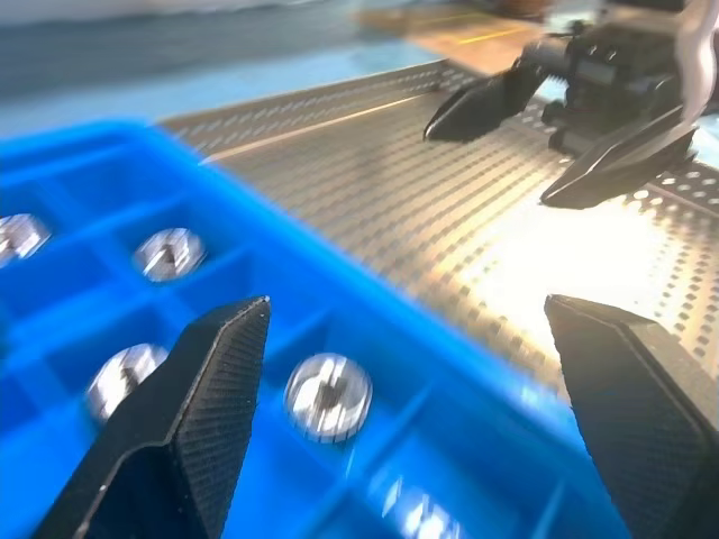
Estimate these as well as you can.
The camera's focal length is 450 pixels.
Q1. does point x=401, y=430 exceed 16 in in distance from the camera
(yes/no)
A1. No

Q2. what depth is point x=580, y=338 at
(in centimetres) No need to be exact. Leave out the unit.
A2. 9

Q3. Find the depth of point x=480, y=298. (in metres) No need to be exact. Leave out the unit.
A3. 0.28

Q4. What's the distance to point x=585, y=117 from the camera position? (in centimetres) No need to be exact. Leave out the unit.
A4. 22

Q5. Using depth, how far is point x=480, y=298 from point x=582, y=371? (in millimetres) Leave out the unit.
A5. 198

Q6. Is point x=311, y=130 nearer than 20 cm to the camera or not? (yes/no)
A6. No

